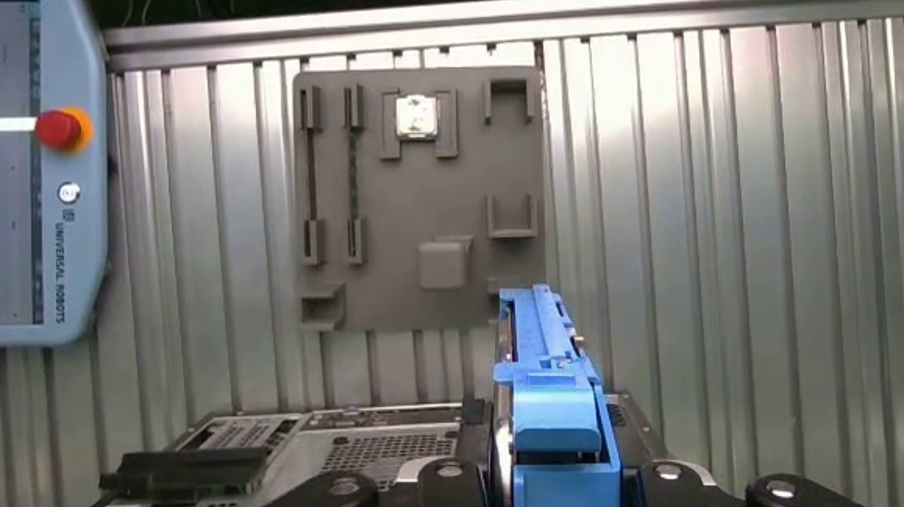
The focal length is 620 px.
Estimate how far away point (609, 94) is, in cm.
52.4
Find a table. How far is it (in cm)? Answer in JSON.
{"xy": [748, 273], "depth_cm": 52.3}
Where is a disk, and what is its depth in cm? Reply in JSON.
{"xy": [545, 373], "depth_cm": 14.0}
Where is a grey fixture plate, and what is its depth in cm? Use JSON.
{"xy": [422, 195], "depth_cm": 51.4}
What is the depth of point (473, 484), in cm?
10.7
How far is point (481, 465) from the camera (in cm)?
12.0
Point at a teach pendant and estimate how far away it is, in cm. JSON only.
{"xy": [49, 163], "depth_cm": 48.7}
